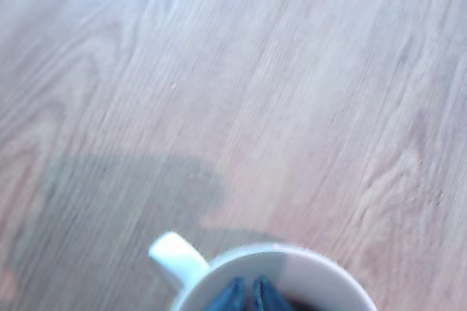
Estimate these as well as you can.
* **the small white handle at pixel [182, 265] - width:** 1.5 centimetres
